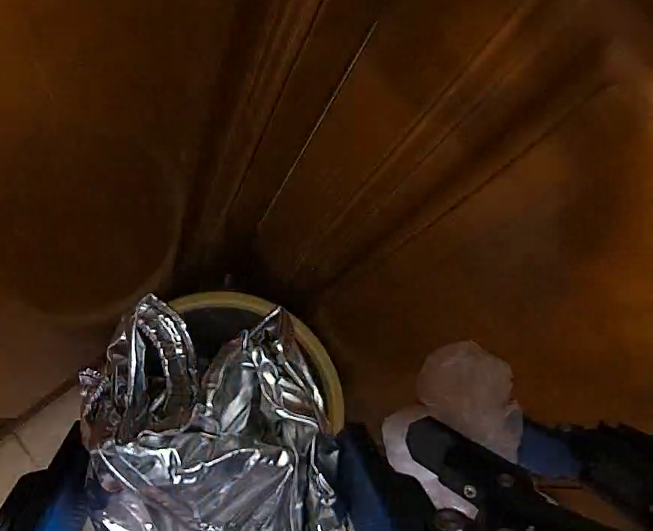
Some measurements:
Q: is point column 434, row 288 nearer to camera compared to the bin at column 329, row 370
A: yes
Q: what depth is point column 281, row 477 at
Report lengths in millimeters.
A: about 98 mm
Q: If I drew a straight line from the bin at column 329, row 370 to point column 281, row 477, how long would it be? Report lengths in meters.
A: about 0.363 m
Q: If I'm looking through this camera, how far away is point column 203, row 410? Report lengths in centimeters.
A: about 9.7 cm
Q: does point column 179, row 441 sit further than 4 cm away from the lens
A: yes
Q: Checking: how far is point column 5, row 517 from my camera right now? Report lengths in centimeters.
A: about 6.0 cm
